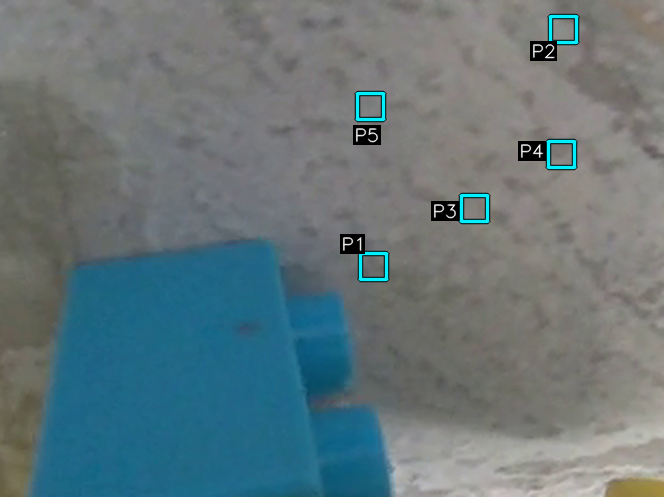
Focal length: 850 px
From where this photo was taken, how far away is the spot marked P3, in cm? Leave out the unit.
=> 8.4
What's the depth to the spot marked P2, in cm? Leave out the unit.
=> 7.6
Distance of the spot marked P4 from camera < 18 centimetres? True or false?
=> True
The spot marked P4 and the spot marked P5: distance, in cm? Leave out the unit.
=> 2.0
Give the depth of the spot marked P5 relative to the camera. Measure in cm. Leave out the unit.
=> 7.7
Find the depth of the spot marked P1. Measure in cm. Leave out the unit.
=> 8.6
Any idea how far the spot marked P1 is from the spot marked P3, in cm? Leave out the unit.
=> 1.2
